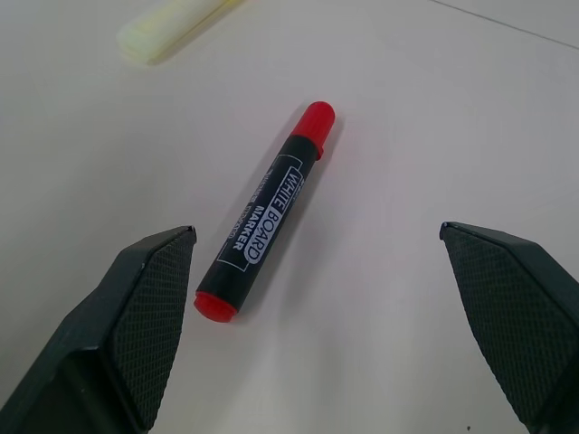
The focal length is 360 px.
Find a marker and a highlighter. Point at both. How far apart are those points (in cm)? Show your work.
Marker: at (267, 221), depth: about 15.7 cm
Highlighter: at (176, 22), depth: about 23.6 cm
Offset in the image plane: about 14.8 cm
Depth offset = 23.6 - 15.7 = 7.9 cm
Distance = sqrt(offset in the image plane^2 + depth offset^2) = sqrt(14.8^2 + 7.9^2) = 16.8 cm
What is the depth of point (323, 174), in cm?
19.0
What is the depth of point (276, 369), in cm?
14.1
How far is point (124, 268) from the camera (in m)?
0.07
